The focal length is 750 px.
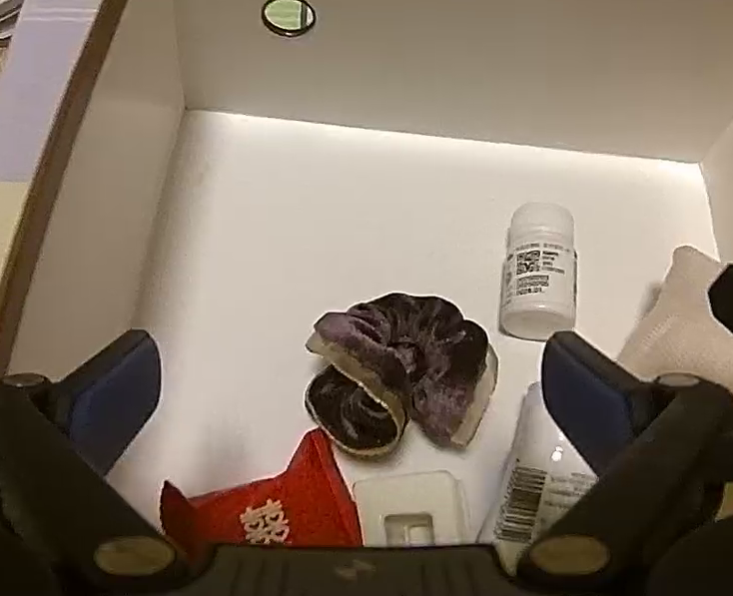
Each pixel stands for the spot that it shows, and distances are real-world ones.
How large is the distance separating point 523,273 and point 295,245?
88mm

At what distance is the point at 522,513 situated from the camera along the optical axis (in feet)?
0.76

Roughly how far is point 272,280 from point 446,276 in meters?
0.07

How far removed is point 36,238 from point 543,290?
172mm

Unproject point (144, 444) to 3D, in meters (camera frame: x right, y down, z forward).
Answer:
(-0.076, 0.053, 0.248)

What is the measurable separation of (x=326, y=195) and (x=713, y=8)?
168 mm

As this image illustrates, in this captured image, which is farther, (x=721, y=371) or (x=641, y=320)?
(x=641, y=320)

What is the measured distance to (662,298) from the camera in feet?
0.82

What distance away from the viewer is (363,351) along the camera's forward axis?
22.8cm

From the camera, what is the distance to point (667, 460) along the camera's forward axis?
3.08 inches

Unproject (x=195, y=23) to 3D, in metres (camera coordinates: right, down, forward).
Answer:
(-0.064, -0.101, 0.258)

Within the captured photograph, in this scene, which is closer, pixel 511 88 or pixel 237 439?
pixel 237 439

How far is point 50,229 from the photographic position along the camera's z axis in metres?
0.16

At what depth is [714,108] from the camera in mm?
286

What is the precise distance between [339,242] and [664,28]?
14.9 centimetres

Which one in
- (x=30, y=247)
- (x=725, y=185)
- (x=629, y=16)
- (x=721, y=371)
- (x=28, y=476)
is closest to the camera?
(x=28, y=476)

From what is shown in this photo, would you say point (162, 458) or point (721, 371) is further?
point (162, 458)

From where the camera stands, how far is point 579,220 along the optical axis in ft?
1.00

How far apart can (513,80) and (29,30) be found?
0.23m

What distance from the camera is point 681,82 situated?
0.27 m

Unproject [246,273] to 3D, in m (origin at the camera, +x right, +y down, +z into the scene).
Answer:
(-0.045, -0.009, 0.280)

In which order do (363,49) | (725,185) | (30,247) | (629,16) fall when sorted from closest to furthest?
(30,247) → (629,16) → (363,49) → (725,185)

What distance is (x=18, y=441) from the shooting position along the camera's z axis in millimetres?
82
